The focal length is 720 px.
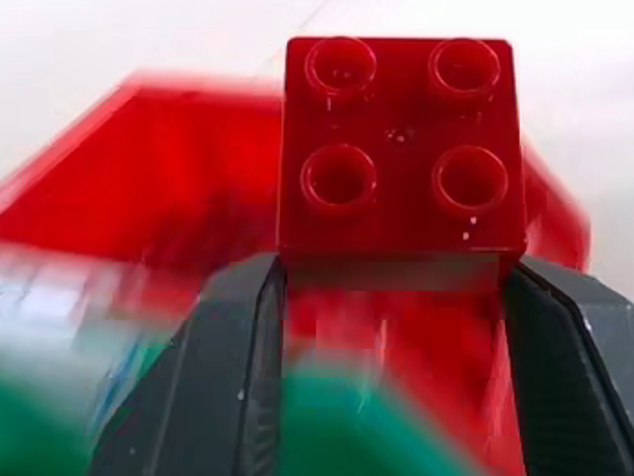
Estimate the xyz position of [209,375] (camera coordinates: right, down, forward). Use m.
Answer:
(-0.010, 0.013, 0.069)

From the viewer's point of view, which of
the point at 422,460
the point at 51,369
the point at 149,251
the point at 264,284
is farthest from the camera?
the point at 149,251

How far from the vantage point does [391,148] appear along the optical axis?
0.103 metres

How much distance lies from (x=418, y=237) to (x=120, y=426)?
50 millimetres

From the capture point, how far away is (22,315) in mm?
182

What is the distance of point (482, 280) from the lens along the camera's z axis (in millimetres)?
104

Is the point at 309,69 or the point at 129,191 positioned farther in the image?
the point at 129,191

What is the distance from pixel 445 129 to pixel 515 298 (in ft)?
0.086

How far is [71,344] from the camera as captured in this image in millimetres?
177

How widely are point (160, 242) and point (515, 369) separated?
19.8 centimetres

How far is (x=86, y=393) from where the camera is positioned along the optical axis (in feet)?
0.591

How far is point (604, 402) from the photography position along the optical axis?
0.065 metres

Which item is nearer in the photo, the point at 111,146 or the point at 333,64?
the point at 333,64

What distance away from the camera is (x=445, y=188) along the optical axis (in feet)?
0.331

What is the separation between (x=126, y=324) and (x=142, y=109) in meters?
0.128

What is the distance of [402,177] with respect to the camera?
0.335ft

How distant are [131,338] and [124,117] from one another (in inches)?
5.12

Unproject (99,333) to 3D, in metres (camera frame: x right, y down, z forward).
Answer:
(-0.053, 0.023, 0.177)

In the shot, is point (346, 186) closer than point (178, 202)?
Yes

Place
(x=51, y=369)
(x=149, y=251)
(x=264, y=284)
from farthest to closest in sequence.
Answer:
(x=149, y=251) → (x=51, y=369) → (x=264, y=284)

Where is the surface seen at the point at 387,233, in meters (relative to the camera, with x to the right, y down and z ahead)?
(0.010, -0.001, 0.100)

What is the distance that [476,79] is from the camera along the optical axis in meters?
0.106
